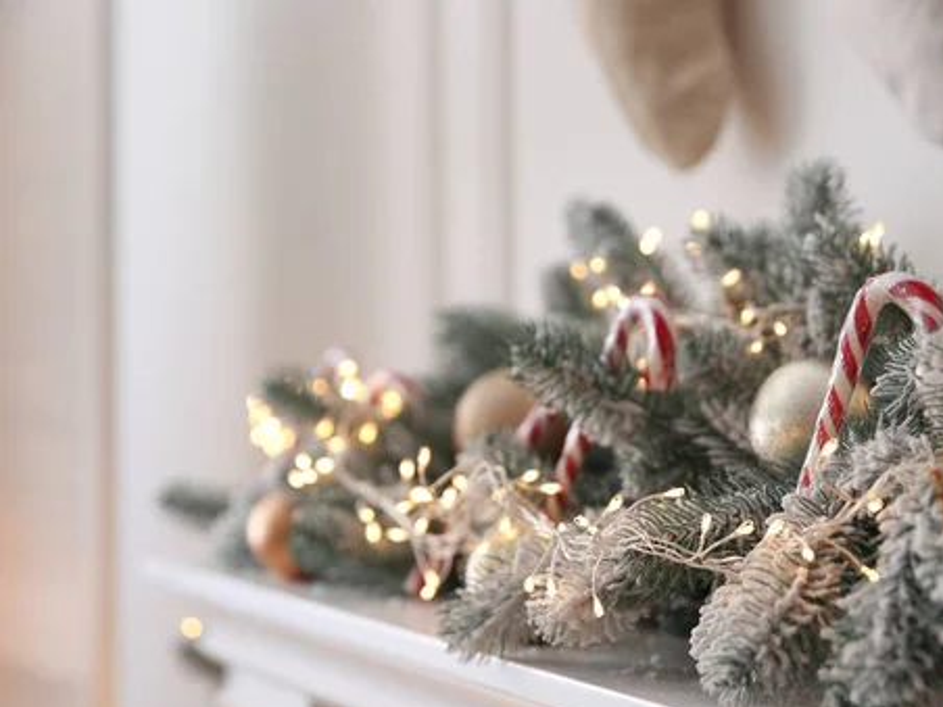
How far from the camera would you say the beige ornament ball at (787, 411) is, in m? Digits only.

0.916

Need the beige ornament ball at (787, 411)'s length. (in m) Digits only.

0.056

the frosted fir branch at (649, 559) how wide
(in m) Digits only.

0.051

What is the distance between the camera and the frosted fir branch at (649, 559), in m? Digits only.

0.865

